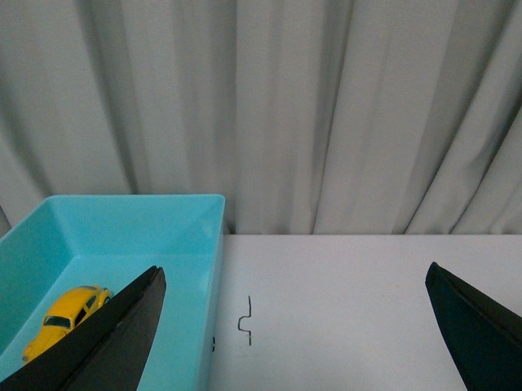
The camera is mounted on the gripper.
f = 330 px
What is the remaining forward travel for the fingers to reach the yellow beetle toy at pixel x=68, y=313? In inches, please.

The yellow beetle toy at pixel x=68, y=313: 6.4 in.

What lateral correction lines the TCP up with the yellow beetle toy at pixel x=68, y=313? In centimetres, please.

Estimate: 21.5 cm to the left.

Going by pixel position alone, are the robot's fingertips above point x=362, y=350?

Yes.

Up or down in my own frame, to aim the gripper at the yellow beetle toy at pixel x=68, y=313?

Shift down.

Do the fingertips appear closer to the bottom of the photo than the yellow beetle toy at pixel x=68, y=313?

No.

